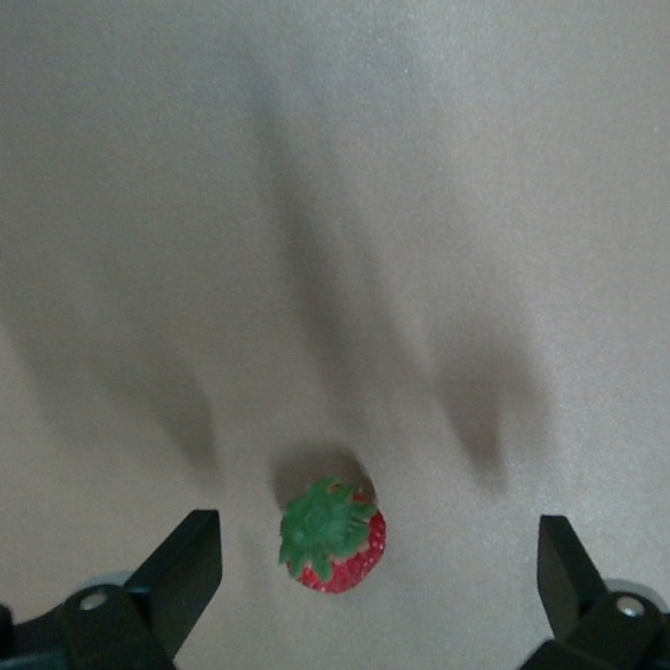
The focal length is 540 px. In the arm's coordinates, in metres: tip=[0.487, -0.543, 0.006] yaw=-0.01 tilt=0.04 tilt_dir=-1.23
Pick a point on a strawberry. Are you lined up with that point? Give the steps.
Strawberry: pixel (331, 526)
Where the gripper would land: (380, 545)
Error right in the image ≈ -0.013 m
Error up in the image ≈ 0.011 m
Image right, in the arm's axes = (cos(yaw), sin(yaw)) = (cos(-0.01), sin(-0.01)) = (1.000, -0.010)
Image up, in the arm's axes = (-sin(yaw), cos(yaw)) = (0.010, 1.000)
Move = error right × image right + error up × image up = -0.013 × (1.000, -0.010) + 0.011 × (0.010, 1.000) = (-0.013, 0.011) m
New position = tip + move = (0.487, -0.543) + (-0.013, 0.011) = (0.474, -0.532) m
Length of the move = √((-0.013)² + 0.011²) = 0.017 m
Lined up (within 0.02 m)? 0.017 < 0.02, so yes
